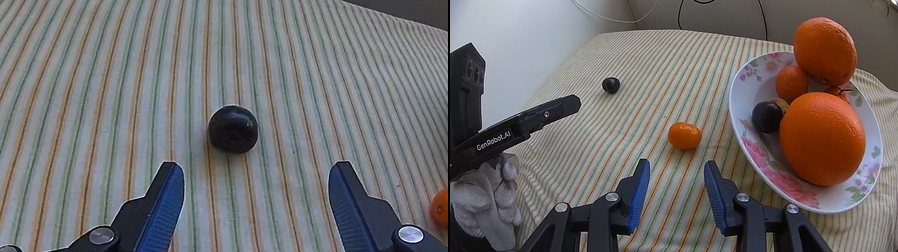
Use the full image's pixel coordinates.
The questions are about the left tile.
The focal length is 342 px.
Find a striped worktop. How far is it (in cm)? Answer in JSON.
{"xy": [43, 68], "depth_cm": 15.5}
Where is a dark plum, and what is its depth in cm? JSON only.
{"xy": [232, 128], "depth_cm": 15.6}
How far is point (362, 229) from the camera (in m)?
0.080
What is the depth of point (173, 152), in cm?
15.2
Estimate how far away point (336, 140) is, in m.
0.189
